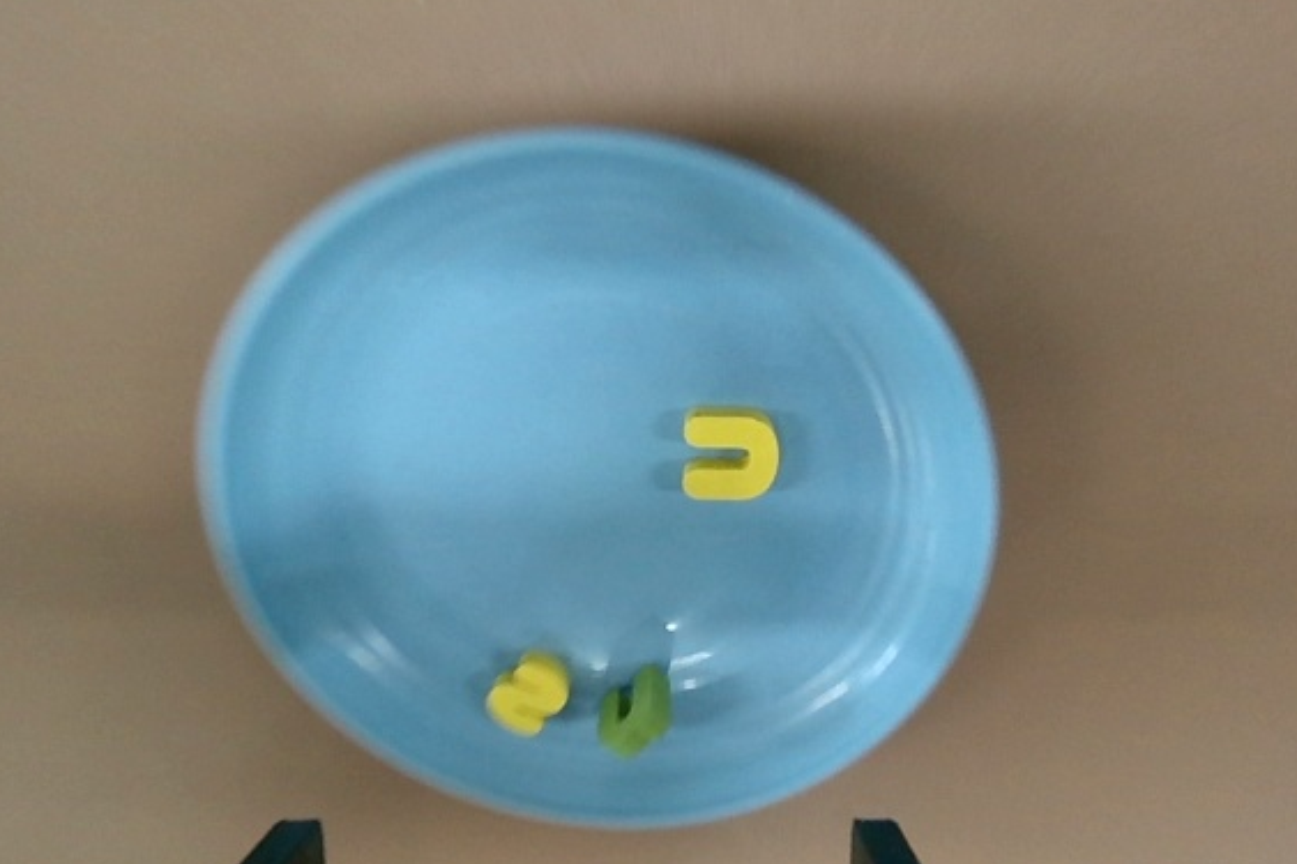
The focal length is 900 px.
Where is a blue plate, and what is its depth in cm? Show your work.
Pixel: (275, 353)
Opposite edges: (199, 479), (996, 479)
Size in pixels = 996 - 199 = 797 px
Actual size ≈ 19.5 cm
Distance from the camera = focal length · actual size / size in pixels = 900 · 19.5 / 797 = 22.0 cm
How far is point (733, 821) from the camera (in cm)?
30.6
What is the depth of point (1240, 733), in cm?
28.0
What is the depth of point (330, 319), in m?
0.213
